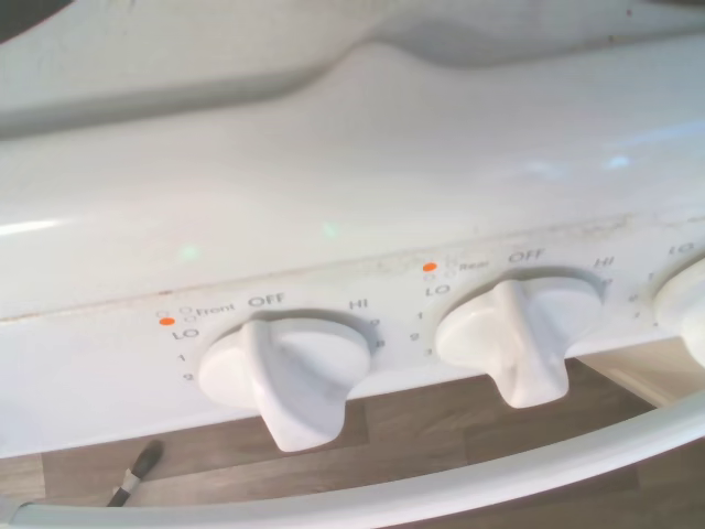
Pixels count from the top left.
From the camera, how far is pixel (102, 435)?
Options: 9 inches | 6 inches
9 inches
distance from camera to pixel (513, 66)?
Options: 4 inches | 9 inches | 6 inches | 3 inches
6 inches
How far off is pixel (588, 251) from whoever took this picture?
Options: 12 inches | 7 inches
7 inches
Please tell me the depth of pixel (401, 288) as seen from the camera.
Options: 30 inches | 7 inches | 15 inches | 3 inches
7 inches
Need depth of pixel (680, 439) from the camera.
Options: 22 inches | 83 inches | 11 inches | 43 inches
11 inches
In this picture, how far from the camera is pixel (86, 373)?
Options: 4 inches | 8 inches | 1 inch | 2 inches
8 inches
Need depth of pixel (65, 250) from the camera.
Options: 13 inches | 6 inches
6 inches
